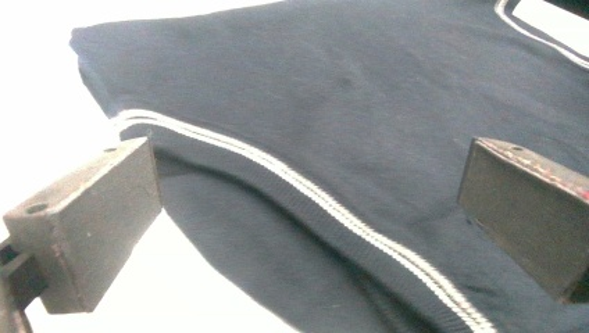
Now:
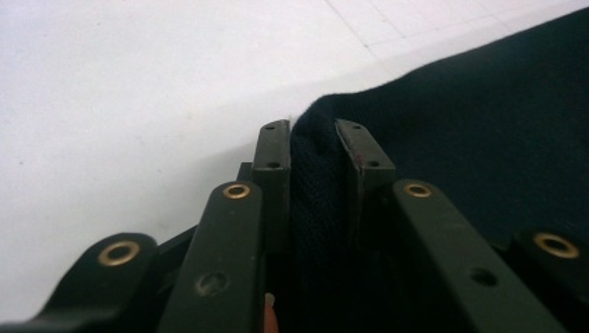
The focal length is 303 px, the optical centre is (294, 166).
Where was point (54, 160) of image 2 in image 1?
out of view
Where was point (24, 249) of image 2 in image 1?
out of view
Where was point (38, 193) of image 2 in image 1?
out of view
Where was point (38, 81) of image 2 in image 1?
out of view
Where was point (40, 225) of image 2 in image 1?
out of view
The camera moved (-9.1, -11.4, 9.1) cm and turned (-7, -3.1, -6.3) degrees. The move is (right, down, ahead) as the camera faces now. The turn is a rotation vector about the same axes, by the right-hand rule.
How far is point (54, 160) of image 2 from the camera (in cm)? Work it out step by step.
In image 1: out of view, so can't triangulate
Estimated depth ≈ 10.4 cm
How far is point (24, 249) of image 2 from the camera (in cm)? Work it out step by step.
In image 1: out of view, so can't triangulate
Estimated depth ≈ 8.9 cm
